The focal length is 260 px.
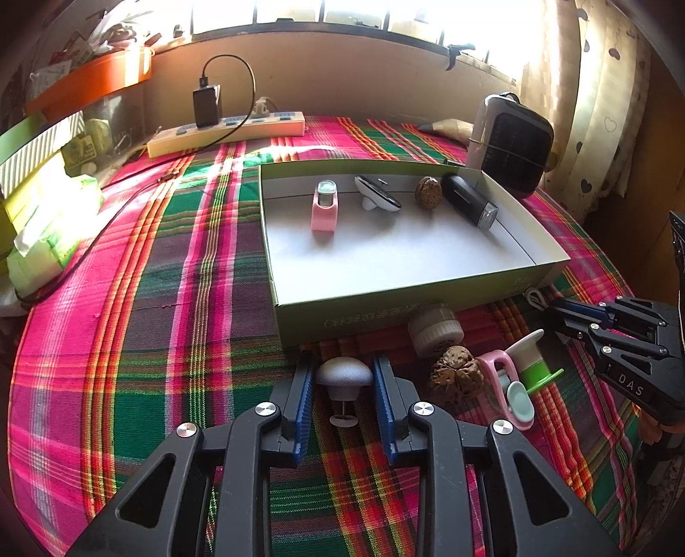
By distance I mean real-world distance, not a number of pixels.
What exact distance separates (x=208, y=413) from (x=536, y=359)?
0.172m

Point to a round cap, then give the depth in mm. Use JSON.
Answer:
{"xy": [435, 330], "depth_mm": 119}

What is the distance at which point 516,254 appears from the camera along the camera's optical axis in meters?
0.209

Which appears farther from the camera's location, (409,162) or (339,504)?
(409,162)

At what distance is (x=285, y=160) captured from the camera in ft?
0.900

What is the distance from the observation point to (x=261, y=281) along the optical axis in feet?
0.516

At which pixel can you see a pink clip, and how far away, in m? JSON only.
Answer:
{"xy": [323, 211], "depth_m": 0.175}

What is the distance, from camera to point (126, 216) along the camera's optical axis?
0.189 m

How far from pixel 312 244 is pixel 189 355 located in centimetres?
10.8

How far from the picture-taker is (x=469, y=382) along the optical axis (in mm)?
100

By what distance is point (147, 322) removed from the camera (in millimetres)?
128

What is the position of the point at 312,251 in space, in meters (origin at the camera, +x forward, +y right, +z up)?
(0.176, -0.020, 0.027)

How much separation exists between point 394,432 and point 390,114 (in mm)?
628

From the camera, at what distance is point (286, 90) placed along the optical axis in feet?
1.387

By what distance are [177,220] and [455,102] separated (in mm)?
647

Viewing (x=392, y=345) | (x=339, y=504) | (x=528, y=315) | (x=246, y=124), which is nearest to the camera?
(x=339, y=504)

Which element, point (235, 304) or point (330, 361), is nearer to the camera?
point (330, 361)

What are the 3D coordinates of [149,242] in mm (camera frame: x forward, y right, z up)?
(171, -158, 40)

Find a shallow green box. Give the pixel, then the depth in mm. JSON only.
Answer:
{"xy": [428, 300], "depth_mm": 130}

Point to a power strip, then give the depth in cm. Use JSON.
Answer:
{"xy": [225, 127], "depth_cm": 29.9}

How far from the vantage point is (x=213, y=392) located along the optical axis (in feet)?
0.365

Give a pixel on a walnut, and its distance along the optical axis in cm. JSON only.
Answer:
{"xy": [428, 193], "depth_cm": 21.0}

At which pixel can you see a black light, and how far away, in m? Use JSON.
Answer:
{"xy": [469, 202], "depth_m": 0.218}
